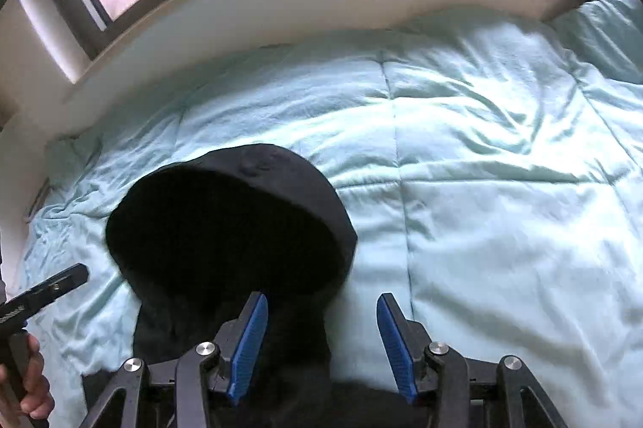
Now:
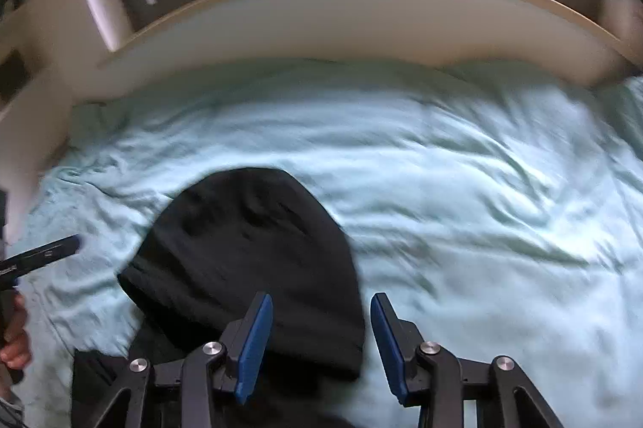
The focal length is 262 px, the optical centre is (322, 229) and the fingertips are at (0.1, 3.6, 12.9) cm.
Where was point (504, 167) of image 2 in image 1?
[472, 103]
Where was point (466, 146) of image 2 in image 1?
[430, 91]
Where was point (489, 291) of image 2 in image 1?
[481, 218]
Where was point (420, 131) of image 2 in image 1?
[381, 86]
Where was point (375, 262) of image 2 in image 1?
[358, 213]
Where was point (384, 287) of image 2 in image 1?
[373, 235]
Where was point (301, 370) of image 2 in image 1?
[307, 336]
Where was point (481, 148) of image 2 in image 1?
[445, 90]
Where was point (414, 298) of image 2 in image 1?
[405, 240]
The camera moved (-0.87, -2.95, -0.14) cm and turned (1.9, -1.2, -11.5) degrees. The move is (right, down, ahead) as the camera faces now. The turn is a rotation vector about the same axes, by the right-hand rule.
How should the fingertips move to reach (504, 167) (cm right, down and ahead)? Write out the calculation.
Same point in image 1: (472, 103)
Lens distortion: too large to triangulate
Depth ≈ 24.7 cm
Right of the camera ≈ 21.5 cm
Down from the camera ≈ -7.4 cm
From the fingertips = (right, down, depth) - fingertips = (21.5, -7.4, 24.7) - (0.1, 3.6, 12.9) = (21.4, -11.0, 11.8) cm
Between the fingers? no
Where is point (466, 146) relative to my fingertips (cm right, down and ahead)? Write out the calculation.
Same point in image 1: (430, 91)
Lens distortion: too large to triangulate
Depth ≈ 27.0 cm
Right of the camera ≈ 17.5 cm
Down from the camera ≈ -10.1 cm
From the fingertips = (right, down, depth) - fingertips = (17.5, -10.1, 27.0) - (0.1, 3.6, 12.9) = (17.4, -13.7, 14.1) cm
Between the fingers? no
